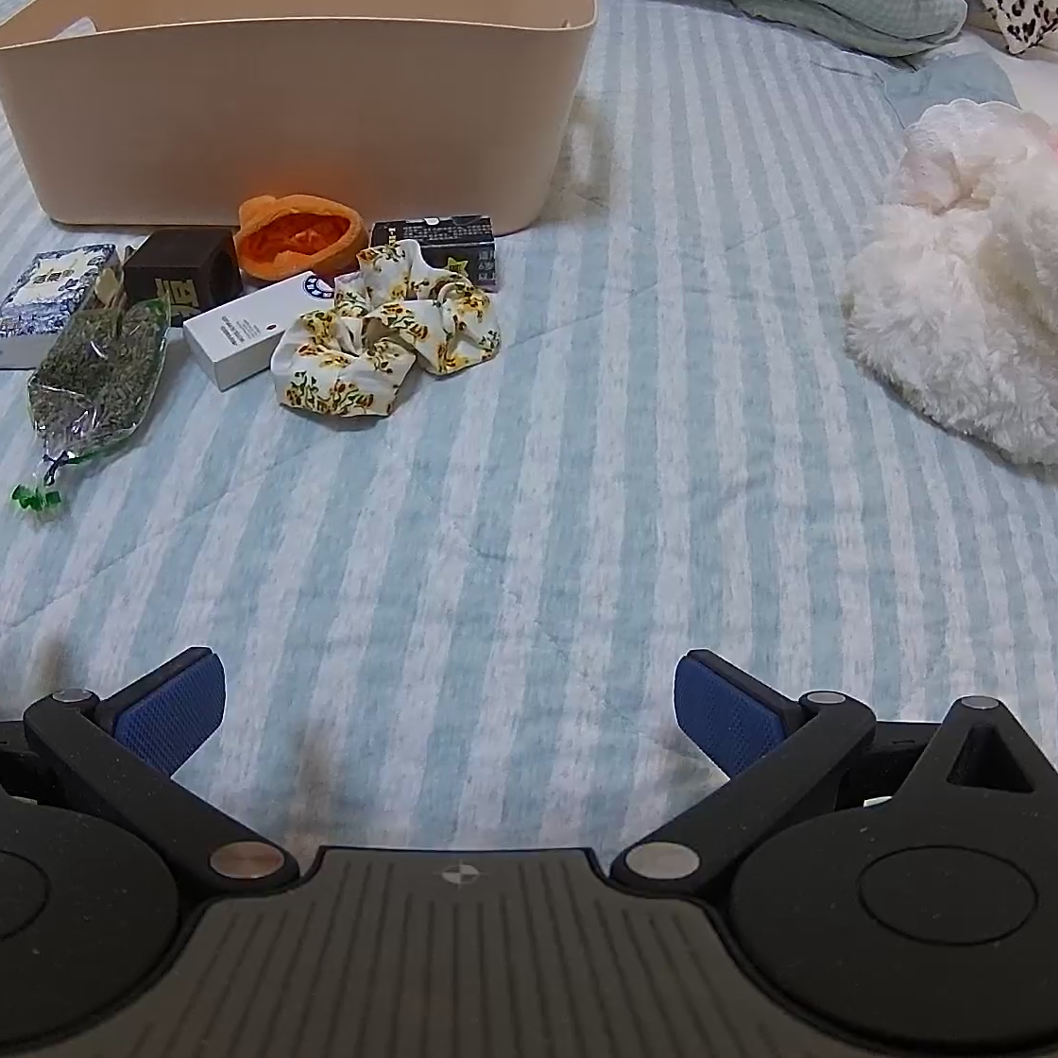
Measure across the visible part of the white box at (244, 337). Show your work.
Real size ~ 6.0 cm
Edges: (193, 360), (331, 299)
Apparent size = sqrt((331 - 193)**2 + (360 - 299)**2) = 151 px
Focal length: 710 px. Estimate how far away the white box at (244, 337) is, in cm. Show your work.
Distance = focal length * real size / apparent size = 710 * 6.0 / 151 = 28.2 cm
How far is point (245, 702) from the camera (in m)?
0.21
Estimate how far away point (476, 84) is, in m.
0.25
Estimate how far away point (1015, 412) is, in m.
0.24
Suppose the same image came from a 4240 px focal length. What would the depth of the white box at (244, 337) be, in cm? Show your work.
Distance = focal length * real size / apparent size = 4240 * 6.0 / 151 = 168.5 cm
